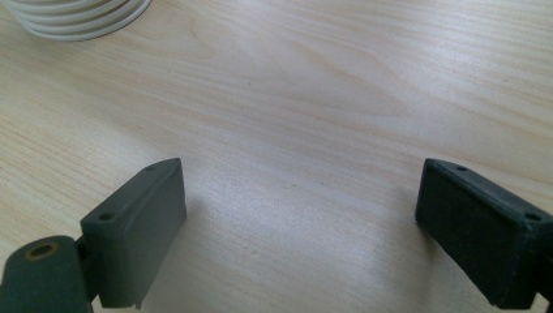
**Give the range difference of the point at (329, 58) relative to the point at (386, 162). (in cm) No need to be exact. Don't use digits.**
Three centimetres

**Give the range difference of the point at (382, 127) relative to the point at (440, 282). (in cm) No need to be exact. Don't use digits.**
Three centimetres

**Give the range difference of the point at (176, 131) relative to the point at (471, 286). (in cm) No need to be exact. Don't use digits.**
Three centimetres

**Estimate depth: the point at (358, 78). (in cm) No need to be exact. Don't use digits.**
Thirteen centimetres

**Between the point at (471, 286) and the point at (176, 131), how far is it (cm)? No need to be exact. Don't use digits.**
Twelve centimetres

